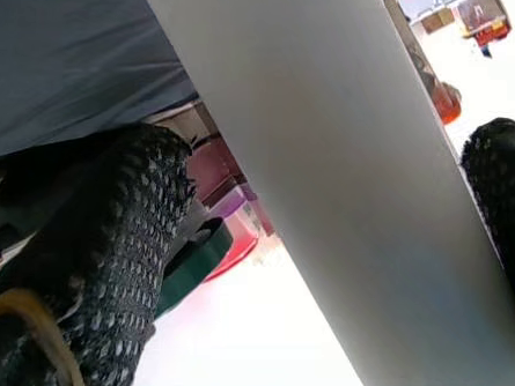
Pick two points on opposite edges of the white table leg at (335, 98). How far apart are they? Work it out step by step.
True size ≈ 3.6 cm
Edges: (237, 160), (406, 55)
Size in the image = √((406 − 237)² + (160 − 55)²) = 199 px
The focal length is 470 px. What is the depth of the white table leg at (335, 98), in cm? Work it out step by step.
Distance = focal length × true size / size in the image = 470 × 3.6 / 199 = 8.5 cm
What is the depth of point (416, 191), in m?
0.078
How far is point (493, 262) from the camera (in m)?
0.080
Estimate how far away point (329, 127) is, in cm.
7.9
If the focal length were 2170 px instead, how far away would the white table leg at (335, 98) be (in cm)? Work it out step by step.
Distance = focal length × true size / size in the image = 2170 × 3.6 / 199 = 39.3 cm
